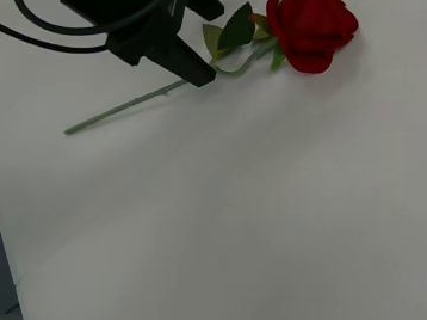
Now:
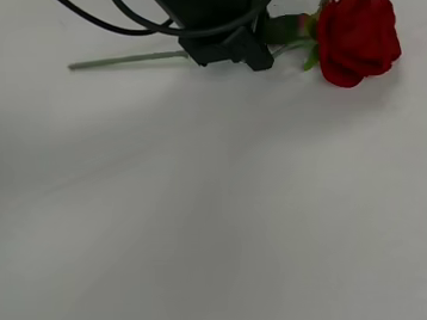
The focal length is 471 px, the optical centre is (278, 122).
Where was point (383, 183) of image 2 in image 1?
[371, 155]
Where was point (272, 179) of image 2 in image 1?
[266, 179]
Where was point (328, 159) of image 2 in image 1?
[315, 146]
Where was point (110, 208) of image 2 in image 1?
[125, 244]
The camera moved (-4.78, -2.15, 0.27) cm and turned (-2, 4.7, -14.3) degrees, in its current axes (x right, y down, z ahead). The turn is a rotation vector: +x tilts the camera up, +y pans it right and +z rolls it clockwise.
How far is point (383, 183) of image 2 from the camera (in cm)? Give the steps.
In image 1: (371, 155)
Lens distortion: small
With the camera's turn undone = (371, 155) rotated by (2, -4.7, 14.3) degrees = (323, 155)
Shift in x = 323 - 383 = -60 px
Pixels from centre = 323 - 278 = 45 px
Depth = (focal length * move right - pixels from centre * move ahead) / shift = (471 * (-4.78) - 45 * 0.27) / (-60) = (-2251.38 - 12.15) / (-60) = -2263.53 / (-60) = 37.7 cm
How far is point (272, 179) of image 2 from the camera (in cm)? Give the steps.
In image 1: (266, 179)
Lens distortion: small
With the camera's turn undone = (266, 179) rotated by (2, -4.7, 14.3) degrees = (216, 153)
Shift in x = 216 - 272 = -56 px
Pixels from centre = 216 - 278 = -62 px
Depth = (focal length * move right - pixels from centre * move ahead) / shift = (471 * (-4.78) - (-62) * 0.27) / (-56) = (-2251.38 - (-16.74)) / (-56) = -2234.64 / (-56) = 39.9 cm
